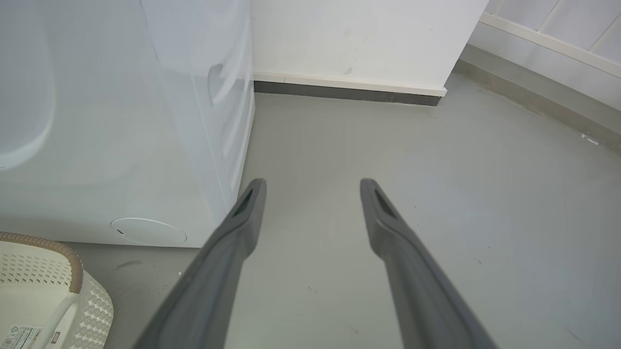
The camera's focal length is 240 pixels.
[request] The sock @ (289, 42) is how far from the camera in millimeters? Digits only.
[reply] Not in this picture
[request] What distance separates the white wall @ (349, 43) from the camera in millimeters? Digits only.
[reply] 757
